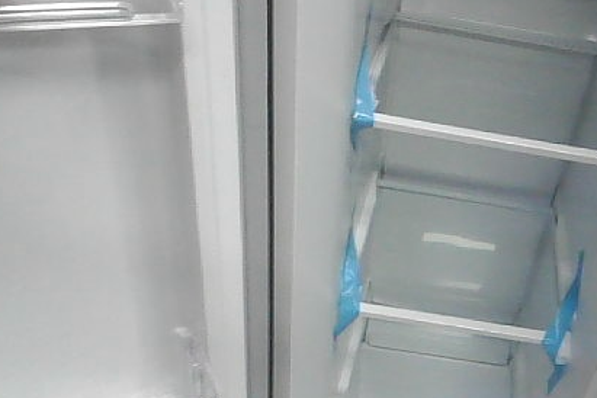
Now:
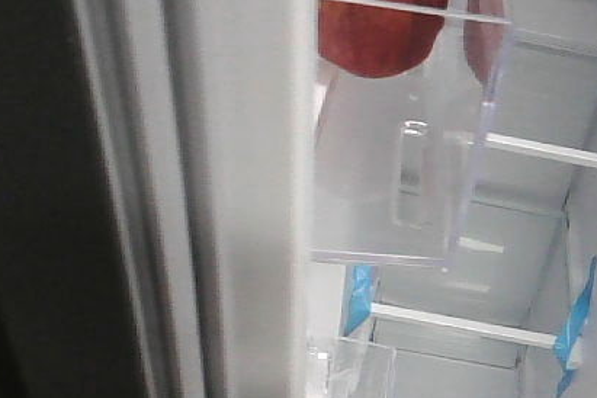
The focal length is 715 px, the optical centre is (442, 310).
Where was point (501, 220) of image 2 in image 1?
[491, 217]
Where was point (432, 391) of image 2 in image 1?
[425, 390]
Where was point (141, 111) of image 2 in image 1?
moved
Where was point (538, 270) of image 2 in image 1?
[528, 267]
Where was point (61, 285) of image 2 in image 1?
moved
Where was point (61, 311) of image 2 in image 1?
moved
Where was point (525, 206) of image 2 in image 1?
[514, 203]
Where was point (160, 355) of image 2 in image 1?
moved
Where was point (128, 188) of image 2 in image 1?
moved
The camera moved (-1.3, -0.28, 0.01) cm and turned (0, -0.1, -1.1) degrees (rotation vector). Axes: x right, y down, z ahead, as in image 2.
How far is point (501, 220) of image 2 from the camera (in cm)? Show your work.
Match in image 1: (491, 217)
Lens distortion: small
With the camera's turn undone = (491, 217) rotated by (0, 0.1, 1.1) degrees = (494, 218)
Disparity in x = 494 - 501 = -7 px, too small to triangulate
Estimated depth ≈ 118.8 cm
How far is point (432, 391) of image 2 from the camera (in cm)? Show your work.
Match in image 1: (425, 390)
Lens distortion: small
With the camera's turn undone = (425, 390) rotated by (0, 0.1, 1.1) degrees = (425, 390)
Disparity in x = 425 - 432 = -7 px, too small to triangulate
Estimated depth ≈ 130.6 cm
